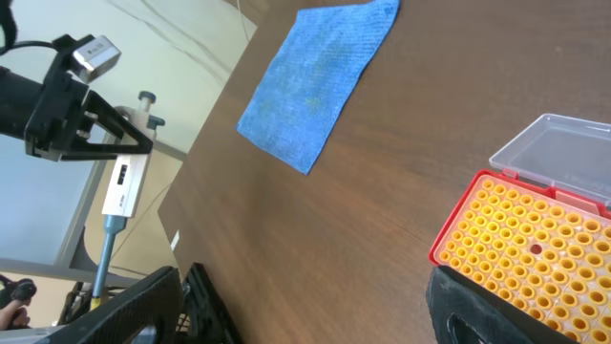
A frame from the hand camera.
Whether the pipette @ (124,182) is to the gripper's right. (yes/no) No.
Which way, and how far, should the hand shift sideways to be centered on the tip box @ (534,258)? A rough figure will do. 146 millimetres right.
For this image, determine the depth of the pipette @ (124,182). A rough figure will do. About 335 millimetres from the camera.
The tip box @ (534,258): still ahead of the fingertips after they advance 200 millimetres in the direction they face? (yes/no) No.
